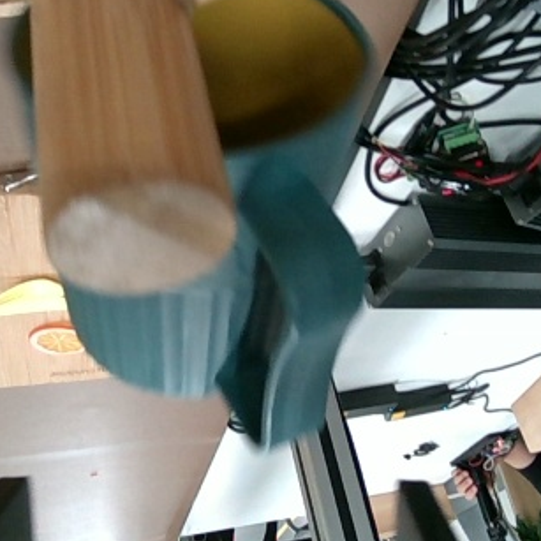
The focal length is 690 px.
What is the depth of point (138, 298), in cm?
9.4
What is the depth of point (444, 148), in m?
0.551
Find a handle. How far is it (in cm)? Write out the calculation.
Position in the image: (275, 374)
Endpoints: (275, 444), (309, 180)
Size in pixels = sqrt((309 - 275)^2 + (444 - 180)^2) = 266 px
True size: about 5.0 cm
Distance from the camera = focal length * true size / size in pixels = 690 * 5.0 / 266 = 13.0 cm
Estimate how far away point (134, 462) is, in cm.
109.0
